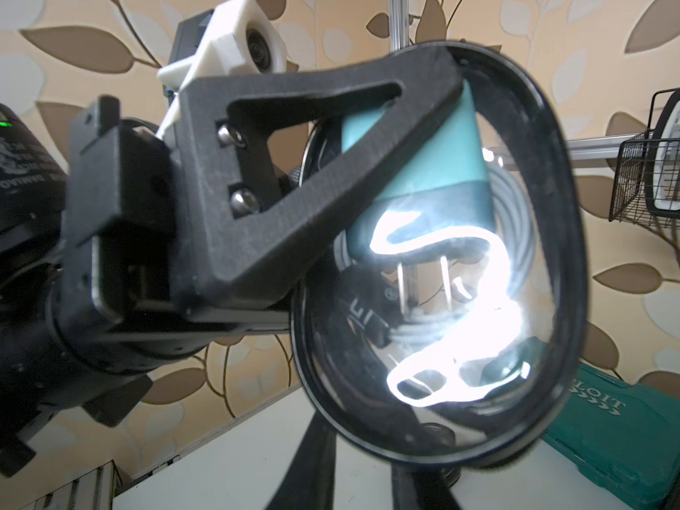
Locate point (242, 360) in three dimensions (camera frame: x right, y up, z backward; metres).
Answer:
(-0.207, -0.211, -0.632)

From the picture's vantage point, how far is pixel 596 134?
437mm

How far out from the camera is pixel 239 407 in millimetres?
643

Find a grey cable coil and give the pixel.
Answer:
(512, 225)

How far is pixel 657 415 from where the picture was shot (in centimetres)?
38.6

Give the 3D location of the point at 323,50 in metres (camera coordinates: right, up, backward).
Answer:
(-0.033, 0.406, -0.602)

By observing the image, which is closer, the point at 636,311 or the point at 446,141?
the point at 446,141

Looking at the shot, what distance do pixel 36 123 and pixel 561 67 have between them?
2.578 feet

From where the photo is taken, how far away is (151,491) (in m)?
0.462

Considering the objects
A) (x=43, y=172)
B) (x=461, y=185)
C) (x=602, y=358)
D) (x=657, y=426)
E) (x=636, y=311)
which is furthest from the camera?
(x=602, y=358)

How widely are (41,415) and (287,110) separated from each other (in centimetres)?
16.9

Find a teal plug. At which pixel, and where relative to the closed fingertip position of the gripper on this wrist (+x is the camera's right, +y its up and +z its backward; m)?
(442,154), offset (0.020, 0.073, 0.024)

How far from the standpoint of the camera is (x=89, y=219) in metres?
0.074

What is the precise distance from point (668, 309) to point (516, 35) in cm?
49.9

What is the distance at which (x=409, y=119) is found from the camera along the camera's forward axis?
0.230 feet

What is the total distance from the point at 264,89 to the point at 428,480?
10.3 cm

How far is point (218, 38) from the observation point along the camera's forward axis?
0.419 feet

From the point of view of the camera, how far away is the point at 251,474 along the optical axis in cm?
46.3

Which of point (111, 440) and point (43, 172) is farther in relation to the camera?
point (111, 440)
